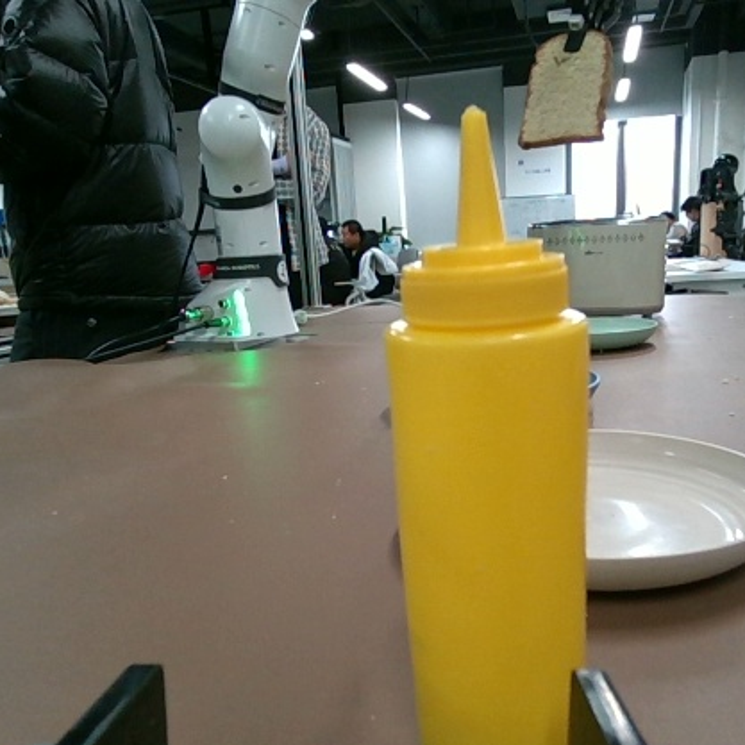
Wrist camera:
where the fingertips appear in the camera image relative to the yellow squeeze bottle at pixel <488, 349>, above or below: Below
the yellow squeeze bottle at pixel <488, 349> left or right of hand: Right
